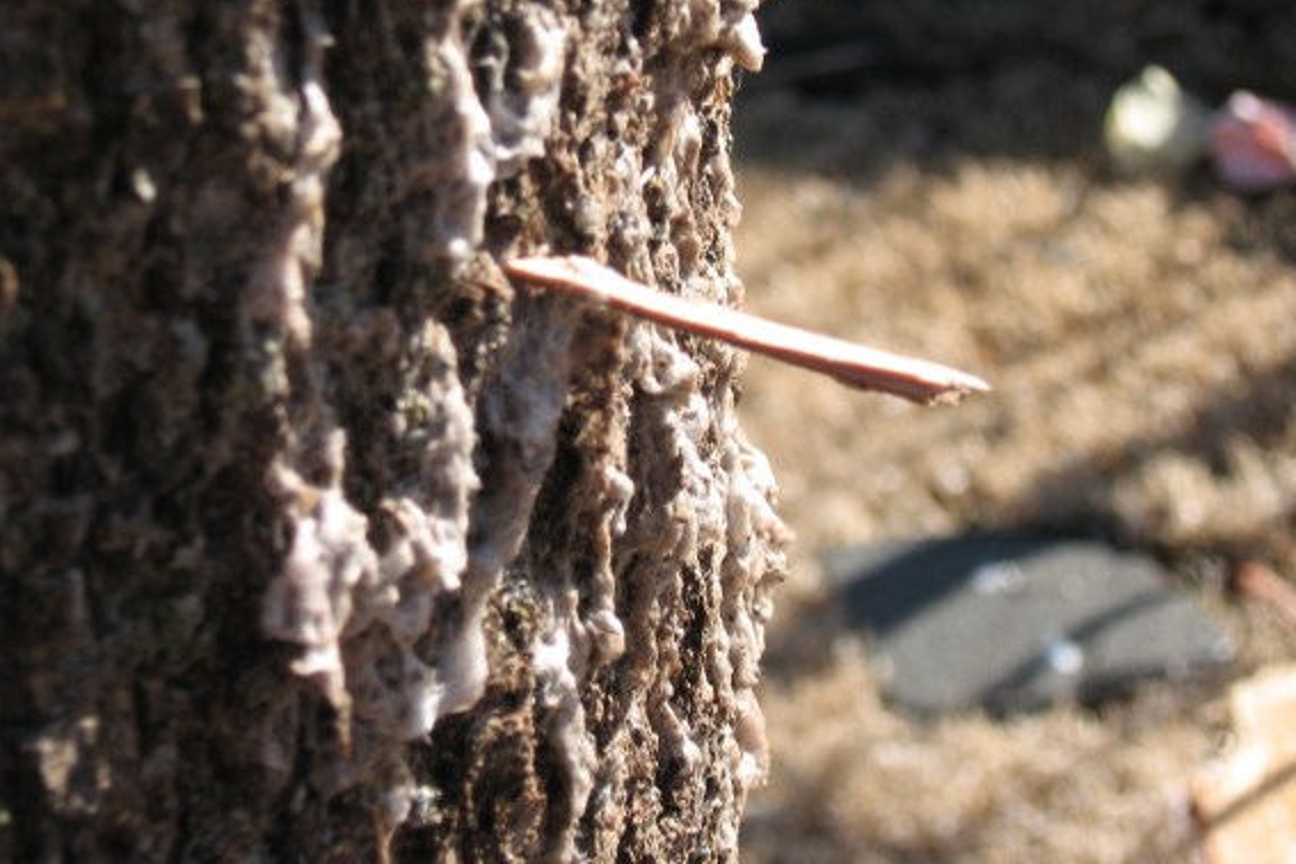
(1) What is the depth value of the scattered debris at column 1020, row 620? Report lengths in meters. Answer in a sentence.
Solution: The camera is 1.96 m from the scattered debris at column 1020, row 620.
